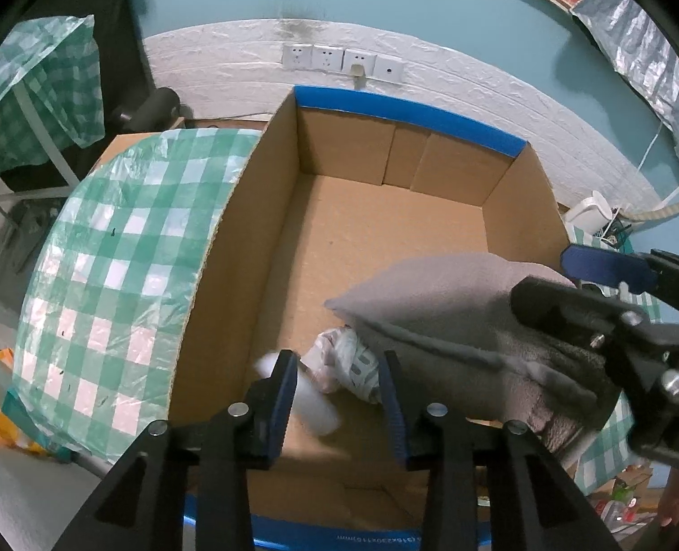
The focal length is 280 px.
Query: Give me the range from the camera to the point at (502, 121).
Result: about 65 cm
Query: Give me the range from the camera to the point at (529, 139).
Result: about 67 cm
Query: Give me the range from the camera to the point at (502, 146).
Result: about 21 cm
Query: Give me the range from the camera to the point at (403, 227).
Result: about 28 cm
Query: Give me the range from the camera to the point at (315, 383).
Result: about 19 cm
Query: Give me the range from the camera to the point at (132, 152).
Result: about 27 cm
